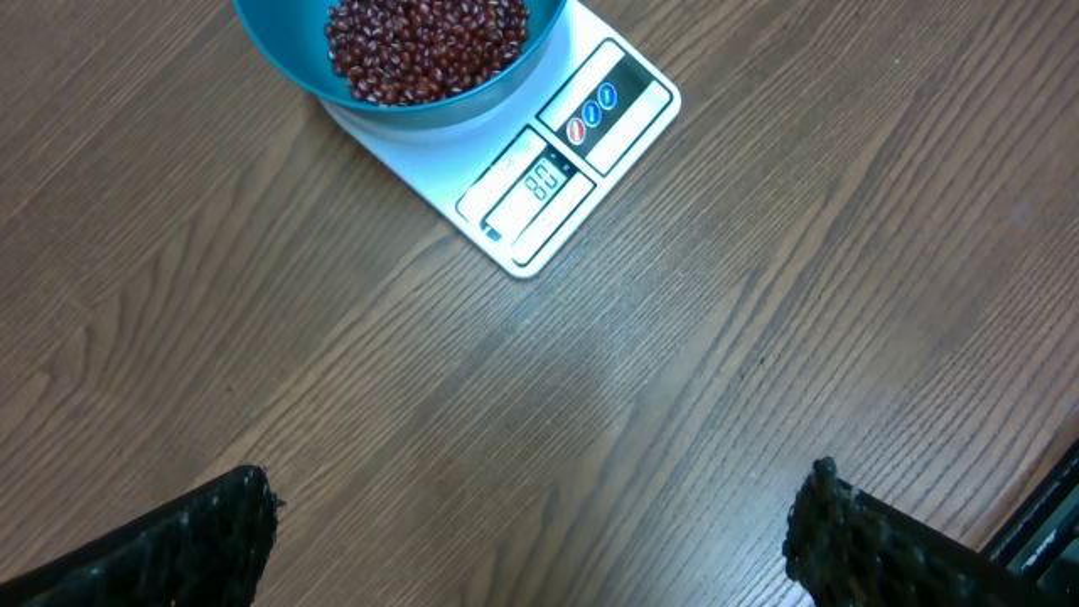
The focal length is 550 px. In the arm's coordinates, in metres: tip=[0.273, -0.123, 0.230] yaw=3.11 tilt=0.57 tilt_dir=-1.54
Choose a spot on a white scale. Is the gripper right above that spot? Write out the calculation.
White scale: at (515, 171)
Going straight down, the gripper lands at: (555, 407)
Gap right in the picture: about -0.024 m
Gap up in the picture: about 0.137 m
Picture right, in the arm's axes = (cos(yaw), sin(yaw)) = (cos(3.11), sin(3.11)) = (-1.000, 0.032)
Picture up, in the arm's axes = (-sin(yaw), cos(yaw)) = (-0.032, -1.000)
Move = gap right * picture right + gap up * picture up = -0.024 * (-1.000, 0.032) + 0.137 * (-0.032, -1.000) = (0.020, -0.138) m
Goal = tip + move = (0.273, -0.123) + (0.020, -0.138) = (0.293, -0.261) m
Length of the move = sqrt(0.020^2 + (-0.138)^2) = 0.139 m
Lined up (within 0.02 m)? 0.139 >= 0.02, so no
